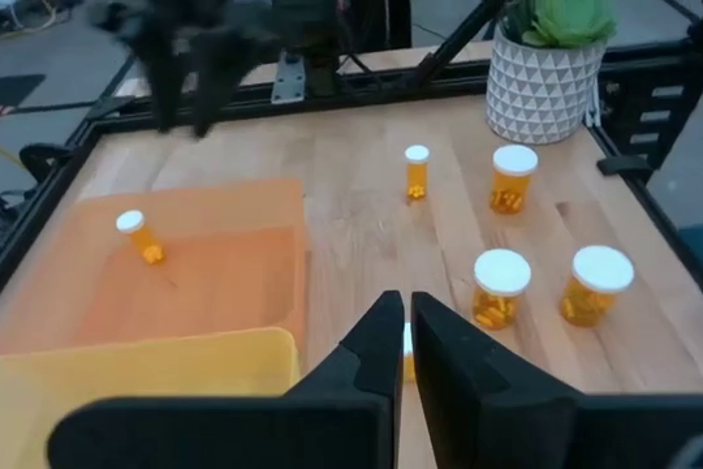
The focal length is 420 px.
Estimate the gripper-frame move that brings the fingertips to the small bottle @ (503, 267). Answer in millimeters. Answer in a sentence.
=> The fingertips will meet the small bottle @ (503, 267) after a gripper-frame move of 99 millimetres to the right, 85 millimetres down and 220 millimetres forward.
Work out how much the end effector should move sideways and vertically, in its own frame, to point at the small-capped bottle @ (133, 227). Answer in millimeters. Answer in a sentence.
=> In the gripper frame, pointing the fingers straight at the small-capped bottle @ (133, 227) calls for a shift of 251 millimetres to the left and 79 millimetres down.
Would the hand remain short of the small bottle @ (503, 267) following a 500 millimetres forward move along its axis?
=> No.
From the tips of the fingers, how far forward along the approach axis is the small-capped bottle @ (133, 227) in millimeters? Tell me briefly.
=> Approx. 306 millimetres.
